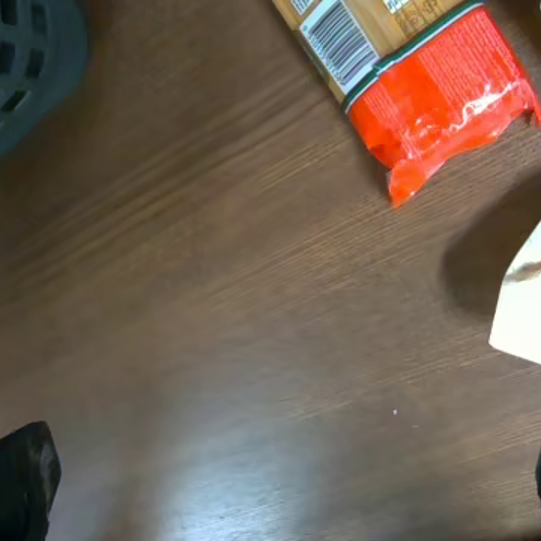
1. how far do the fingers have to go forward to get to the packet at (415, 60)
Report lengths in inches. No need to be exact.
About 7 in, forward only.
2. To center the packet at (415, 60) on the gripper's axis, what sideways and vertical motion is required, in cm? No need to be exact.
You'd move 6 cm right and 7 cm up.
